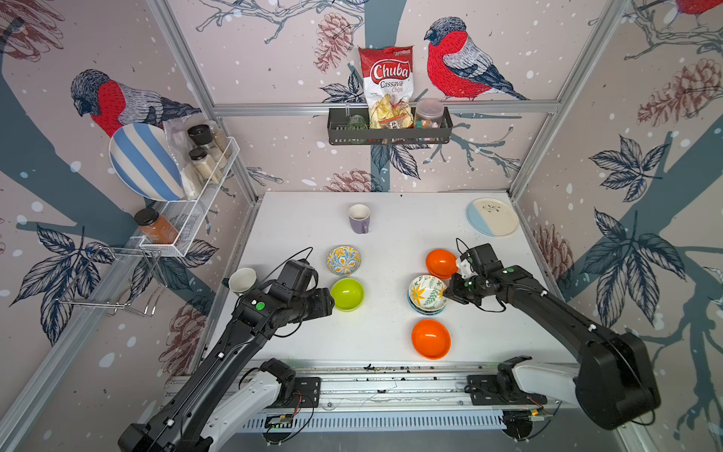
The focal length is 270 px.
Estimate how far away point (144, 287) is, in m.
0.699
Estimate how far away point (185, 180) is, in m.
0.695
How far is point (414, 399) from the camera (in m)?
0.736
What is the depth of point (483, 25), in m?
1.188
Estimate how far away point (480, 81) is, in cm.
92.0
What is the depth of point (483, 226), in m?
1.116
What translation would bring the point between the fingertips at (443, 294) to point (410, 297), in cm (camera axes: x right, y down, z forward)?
-10.6, 0.5, -1.1
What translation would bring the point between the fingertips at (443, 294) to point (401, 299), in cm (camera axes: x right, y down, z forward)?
-12.3, 3.8, 7.5
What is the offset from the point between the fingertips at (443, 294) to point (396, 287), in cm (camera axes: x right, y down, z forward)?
-13.7, 0.4, 10.2
